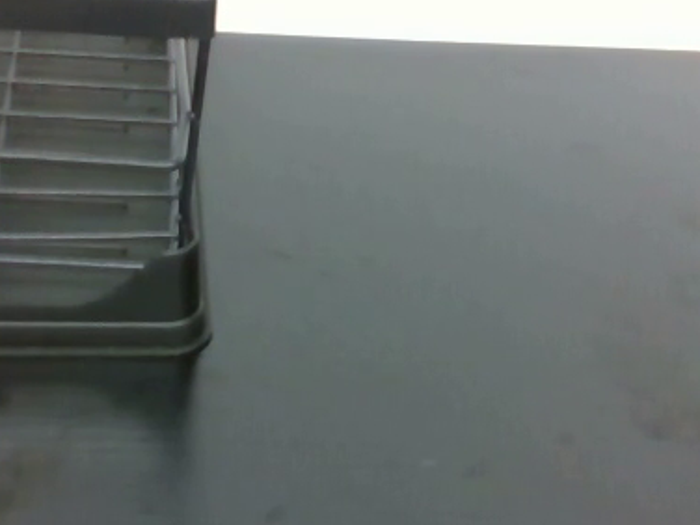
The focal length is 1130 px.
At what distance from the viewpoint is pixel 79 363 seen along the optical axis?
38.8cm

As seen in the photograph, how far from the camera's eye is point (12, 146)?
491mm

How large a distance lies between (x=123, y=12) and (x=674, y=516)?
0.238 metres

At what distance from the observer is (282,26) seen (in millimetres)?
680

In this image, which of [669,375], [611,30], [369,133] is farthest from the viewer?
[611,30]

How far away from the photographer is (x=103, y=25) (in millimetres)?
337

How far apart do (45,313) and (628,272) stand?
0.244 meters

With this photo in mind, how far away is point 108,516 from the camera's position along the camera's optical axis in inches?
13.19

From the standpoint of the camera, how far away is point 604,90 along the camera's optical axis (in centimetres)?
62.9

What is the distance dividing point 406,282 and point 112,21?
0.172 meters

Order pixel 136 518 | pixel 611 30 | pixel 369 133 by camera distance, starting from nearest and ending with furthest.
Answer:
pixel 136 518
pixel 369 133
pixel 611 30

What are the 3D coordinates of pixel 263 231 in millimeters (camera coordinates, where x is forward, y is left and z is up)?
(469, 36, 13)

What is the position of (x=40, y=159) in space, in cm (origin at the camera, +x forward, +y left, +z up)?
(47.7, 13.1, 4.4)

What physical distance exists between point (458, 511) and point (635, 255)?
0.183 meters

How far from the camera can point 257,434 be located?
14.73 inches

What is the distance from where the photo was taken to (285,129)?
541 mm

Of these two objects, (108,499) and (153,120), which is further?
(153,120)

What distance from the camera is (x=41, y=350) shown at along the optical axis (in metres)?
0.389

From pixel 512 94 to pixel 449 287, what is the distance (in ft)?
0.604

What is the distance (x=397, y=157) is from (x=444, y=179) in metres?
0.025

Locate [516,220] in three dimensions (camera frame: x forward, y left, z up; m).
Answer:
(0.509, -0.073, 0.018)

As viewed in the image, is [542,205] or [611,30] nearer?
[542,205]

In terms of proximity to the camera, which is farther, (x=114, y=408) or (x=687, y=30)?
(x=687, y=30)
